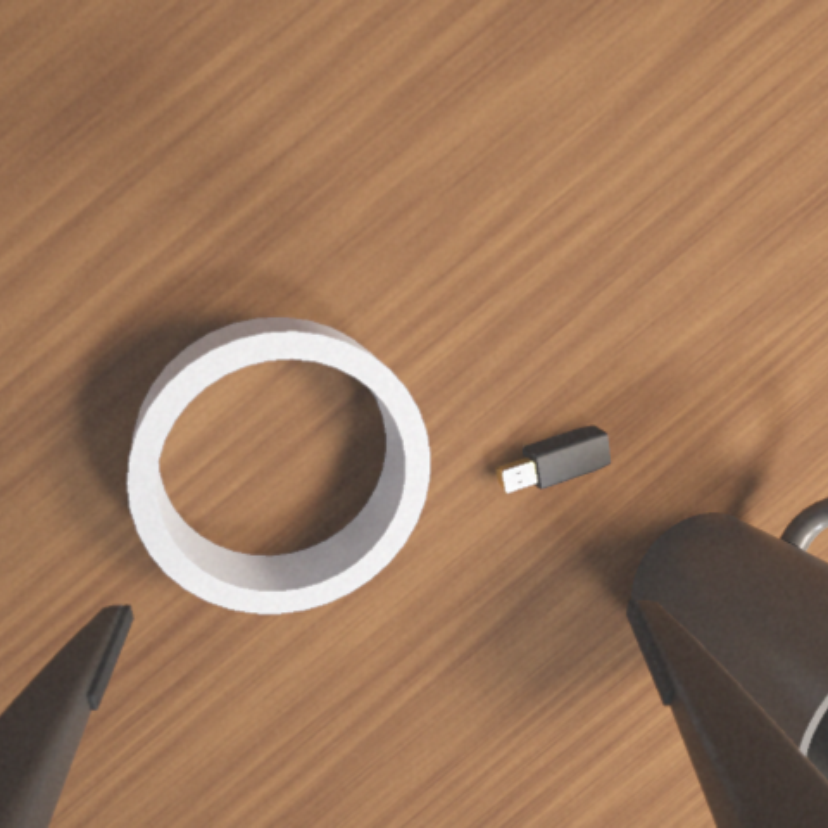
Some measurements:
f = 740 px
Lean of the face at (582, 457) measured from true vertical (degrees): 90 deg
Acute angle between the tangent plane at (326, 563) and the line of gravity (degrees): 0 deg
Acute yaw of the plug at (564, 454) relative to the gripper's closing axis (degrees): 13 deg
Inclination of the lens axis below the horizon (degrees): 65 deg
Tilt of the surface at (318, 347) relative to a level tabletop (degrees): 0 deg
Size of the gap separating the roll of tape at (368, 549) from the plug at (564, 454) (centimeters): 3.3 cm
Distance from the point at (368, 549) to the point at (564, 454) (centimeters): 7.8 cm
